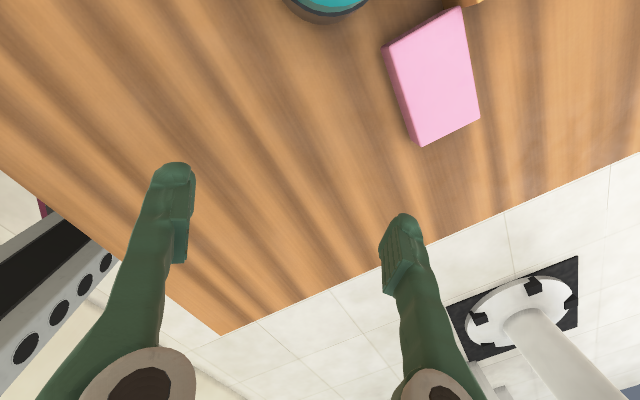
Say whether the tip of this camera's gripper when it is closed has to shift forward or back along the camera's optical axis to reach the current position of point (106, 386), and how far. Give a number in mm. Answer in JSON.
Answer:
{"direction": "back", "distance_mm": 91}

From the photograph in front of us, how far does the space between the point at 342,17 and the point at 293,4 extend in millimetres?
30

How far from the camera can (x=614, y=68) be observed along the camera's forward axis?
20.8 cm

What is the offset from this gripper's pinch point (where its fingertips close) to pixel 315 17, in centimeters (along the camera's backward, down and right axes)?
(-1.4, -11.5, 0.9)

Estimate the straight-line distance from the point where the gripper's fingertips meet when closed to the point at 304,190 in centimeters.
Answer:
10.5

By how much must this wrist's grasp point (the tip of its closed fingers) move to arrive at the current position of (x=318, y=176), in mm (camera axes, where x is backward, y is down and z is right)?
(-98, -28, 11)

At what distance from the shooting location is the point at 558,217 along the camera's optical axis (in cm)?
131.6

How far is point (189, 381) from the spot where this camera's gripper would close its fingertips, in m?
0.093

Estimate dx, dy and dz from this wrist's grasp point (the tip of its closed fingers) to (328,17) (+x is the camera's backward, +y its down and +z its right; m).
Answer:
(-0.009, -0.111, 0.017)

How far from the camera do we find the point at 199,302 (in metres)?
0.300

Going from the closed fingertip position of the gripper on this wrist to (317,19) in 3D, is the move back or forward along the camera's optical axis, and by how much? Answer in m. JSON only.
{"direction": "forward", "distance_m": 0.019}

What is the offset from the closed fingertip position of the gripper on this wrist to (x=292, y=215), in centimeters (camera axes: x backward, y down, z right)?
(-11.6, 0.9, -1.5)

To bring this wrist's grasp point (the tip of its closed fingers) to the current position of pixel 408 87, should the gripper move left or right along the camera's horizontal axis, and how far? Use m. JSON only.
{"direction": "right", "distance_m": 0.076}

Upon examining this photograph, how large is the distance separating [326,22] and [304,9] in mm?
30

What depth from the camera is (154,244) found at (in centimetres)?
7.7

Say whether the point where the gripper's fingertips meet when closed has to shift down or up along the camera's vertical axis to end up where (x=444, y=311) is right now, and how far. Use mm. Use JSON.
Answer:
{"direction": "down", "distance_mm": 33}

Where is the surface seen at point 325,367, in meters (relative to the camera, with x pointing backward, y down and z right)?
(-1.836, 1.222, 0.040)

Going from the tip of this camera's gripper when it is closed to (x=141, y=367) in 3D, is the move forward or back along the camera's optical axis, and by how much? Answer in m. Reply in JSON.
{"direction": "back", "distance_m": 0.088}

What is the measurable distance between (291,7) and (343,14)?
3.7 cm

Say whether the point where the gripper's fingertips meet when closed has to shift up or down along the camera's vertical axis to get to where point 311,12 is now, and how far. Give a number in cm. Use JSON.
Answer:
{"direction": "up", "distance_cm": 11.1}
